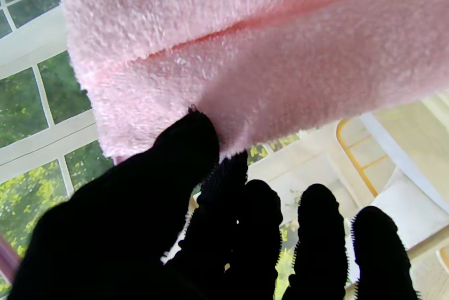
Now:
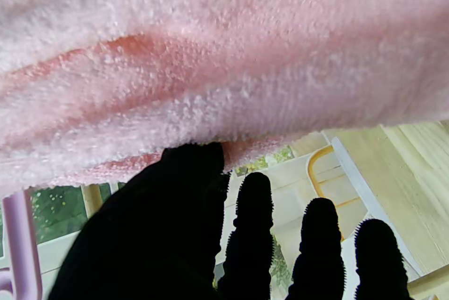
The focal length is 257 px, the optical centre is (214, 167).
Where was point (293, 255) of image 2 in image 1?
hidden
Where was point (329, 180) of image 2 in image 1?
[358, 143]
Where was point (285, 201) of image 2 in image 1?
[319, 168]
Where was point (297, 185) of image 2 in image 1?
[329, 152]
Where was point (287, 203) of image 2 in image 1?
[321, 169]
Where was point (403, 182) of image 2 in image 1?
[434, 136]
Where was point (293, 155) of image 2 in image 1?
[320, 124]
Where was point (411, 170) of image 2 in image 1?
[442, 124]
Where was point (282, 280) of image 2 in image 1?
hidden
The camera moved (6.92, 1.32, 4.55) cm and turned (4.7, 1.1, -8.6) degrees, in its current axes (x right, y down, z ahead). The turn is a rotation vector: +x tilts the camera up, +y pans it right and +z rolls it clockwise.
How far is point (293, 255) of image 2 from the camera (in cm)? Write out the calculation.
Match in image 1: hidden, so can't triangulate
Depth by eye ≈ 47.0 cm
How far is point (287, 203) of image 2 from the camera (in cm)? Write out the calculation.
Match in image 1: (321, 169)
Lens distortion: small
Corrected for the turn = (321, 169) rotated by (-4.7, -1.1, 8.6) degrees = (313, 206)
Parallax in x = 313 − 287 = 26 px
Pixels from centre = 313 − 214 = 99 px
Depth = (focal length × move right − pixels from centre × move ahead) / parallax = (257 × 6.92 − 99 × 4.55) / 26 = (1778.44 − 450.45) / 26 = 1327.99 / 26 = 51.1 cm
